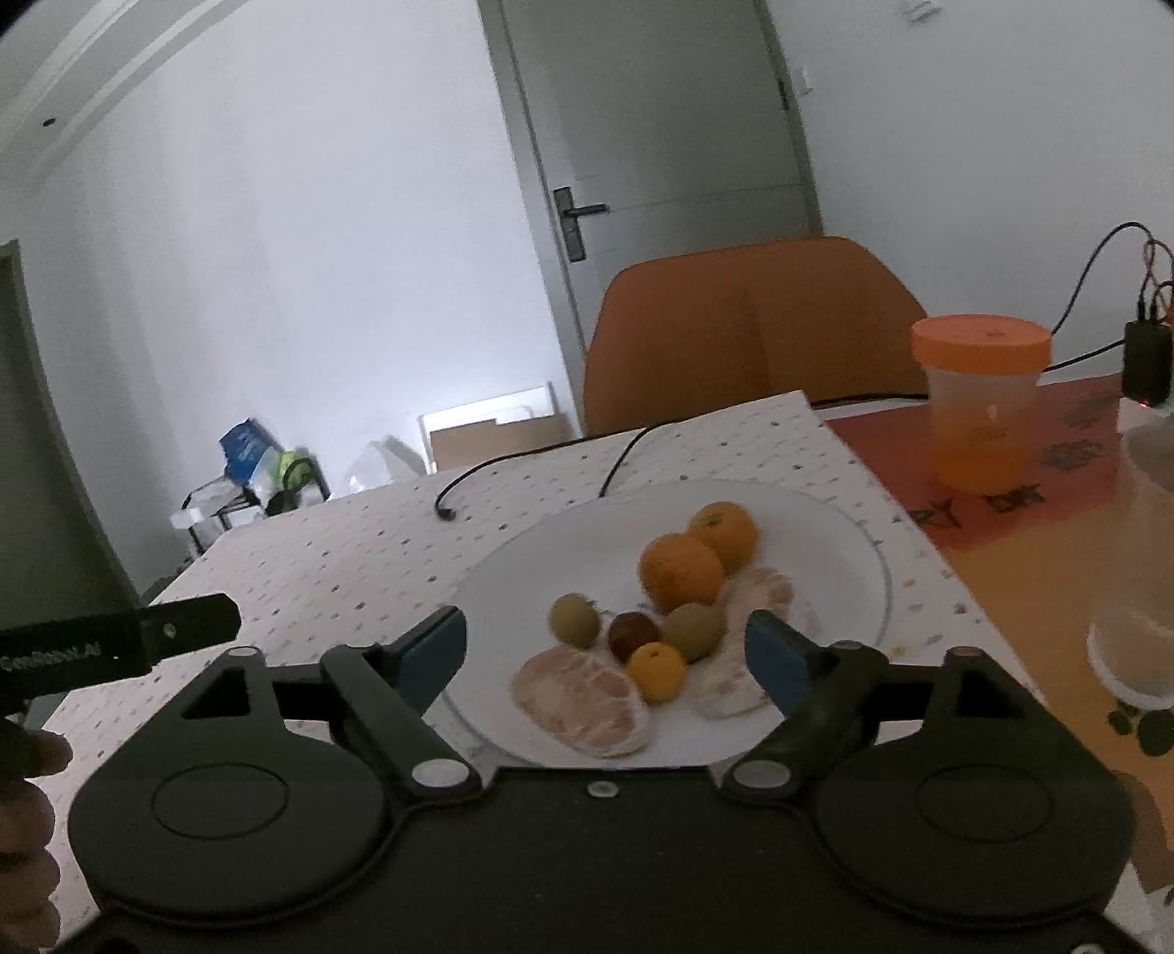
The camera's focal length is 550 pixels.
How much is the width of the small yellow-orange fruit at column 656, row 671? Report lengths in centimeters. Return JSON.
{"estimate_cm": 2.2}

Estimate the distance between the camera and the white plate. Report lengths in centimeters. Return JSON.
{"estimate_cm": 24.9}

Estimate, in the real 3D scene, the distance from the white plate at column 828, row 542 to the dark red fruit at column 632, row 634. Report lengths in centimeters. Return JSON.
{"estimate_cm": 10.4}

Measure the straight-line distance from the orange-lidded jar at column 979, row 404 to the small yellow-orange fruit at column 656, row 671. Report lengths in centimeters. Return JSON.
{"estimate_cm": 25.1}

the depth at the orange-lidded jar? Report lengths in centimeters. Return JSON.
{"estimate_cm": 27.5}

